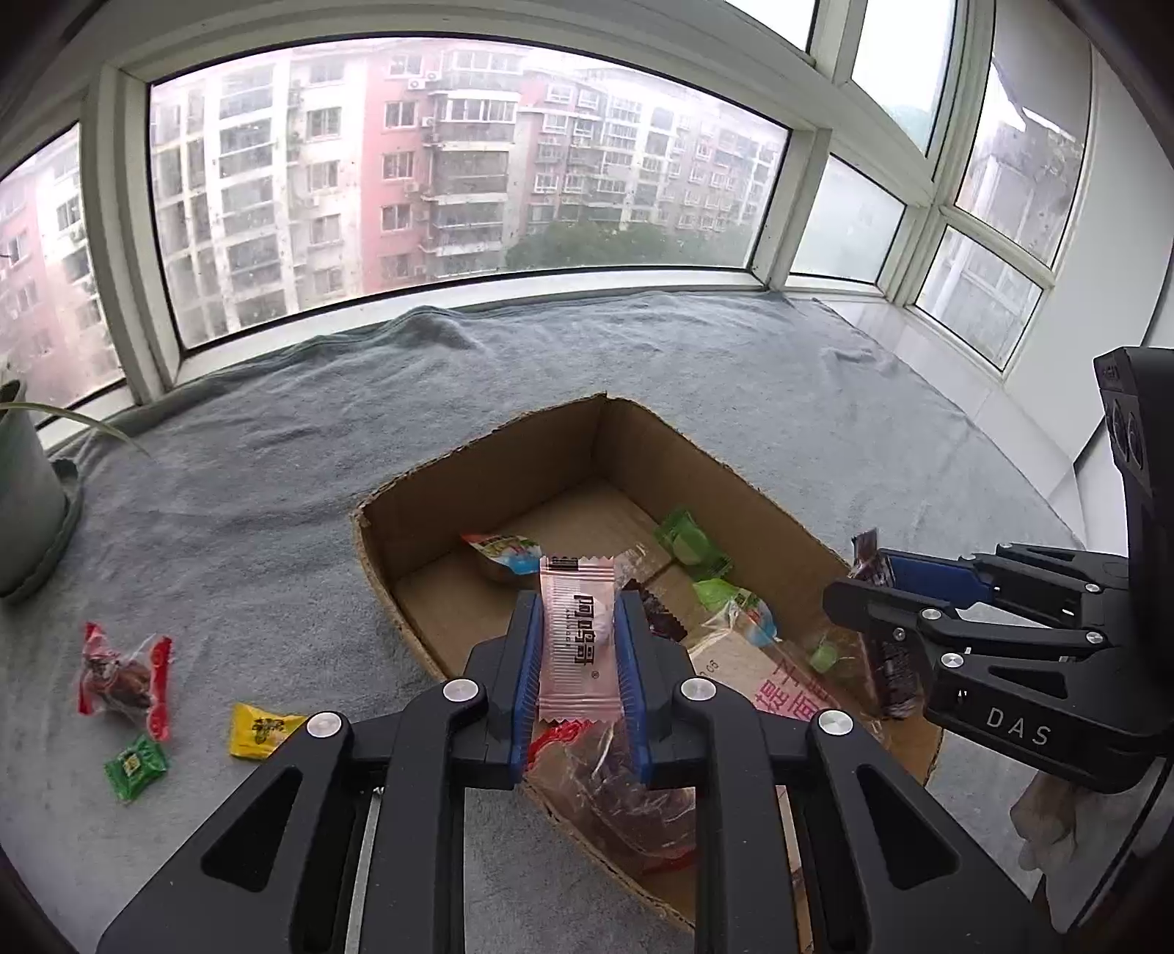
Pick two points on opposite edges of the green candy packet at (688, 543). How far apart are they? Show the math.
Actual size ~ 4.6 cm
Opposite edges: (666, 518), (718, 577)
Size in the image = sqrt((718 - 666)**2 + (577 - 518)**2) = 79 px
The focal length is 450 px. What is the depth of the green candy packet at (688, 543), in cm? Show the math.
Depth = focal length * actual size / size in the image = 450 * 4.6 / 79 = 26.2 cm
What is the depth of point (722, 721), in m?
0.068
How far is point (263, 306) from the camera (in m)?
0.340
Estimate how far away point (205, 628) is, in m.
0.176
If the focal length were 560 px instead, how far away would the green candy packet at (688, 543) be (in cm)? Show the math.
Depth = focal length * actual size / size in the image = 560 * 4.6 / 79 = 32.6 cm
